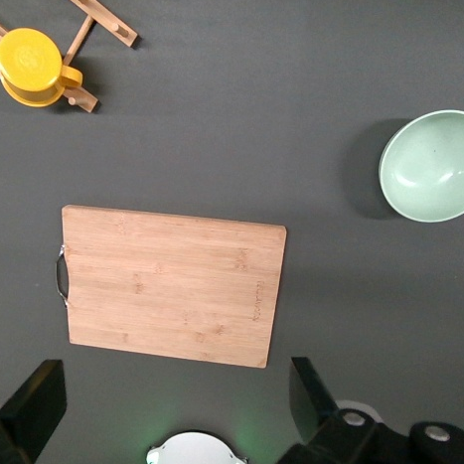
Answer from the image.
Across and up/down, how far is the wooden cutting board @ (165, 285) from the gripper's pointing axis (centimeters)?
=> 4.8 to the left / 4.9 down
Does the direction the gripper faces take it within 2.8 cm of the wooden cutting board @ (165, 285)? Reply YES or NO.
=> NO.
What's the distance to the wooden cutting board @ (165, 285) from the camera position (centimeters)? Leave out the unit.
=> 59.5
